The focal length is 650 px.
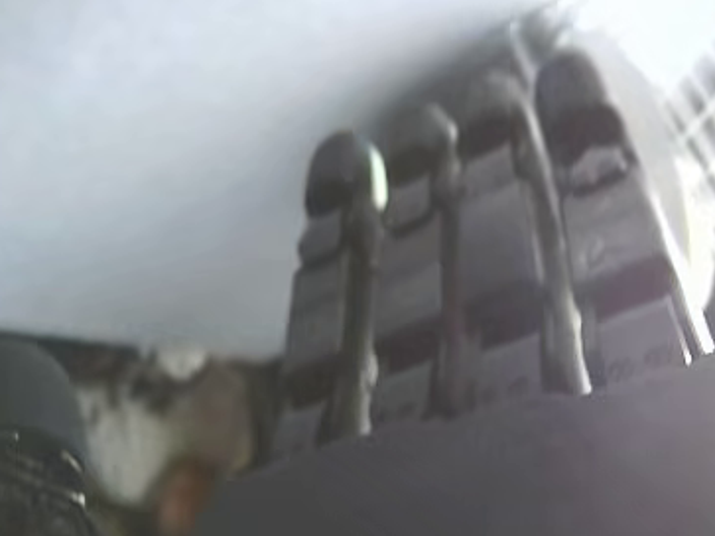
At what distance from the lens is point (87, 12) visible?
22.3 cm

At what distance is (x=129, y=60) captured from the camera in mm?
253

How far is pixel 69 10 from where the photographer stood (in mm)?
218

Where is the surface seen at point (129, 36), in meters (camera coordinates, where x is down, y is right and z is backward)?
(-0.083, -0.082, -0.242)

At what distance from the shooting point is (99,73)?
0.25 metres

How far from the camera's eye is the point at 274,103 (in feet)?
1.07

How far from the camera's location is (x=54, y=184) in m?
0.30

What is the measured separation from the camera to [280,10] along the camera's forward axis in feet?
0.88

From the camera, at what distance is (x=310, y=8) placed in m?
0.28

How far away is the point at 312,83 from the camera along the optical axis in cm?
32.6
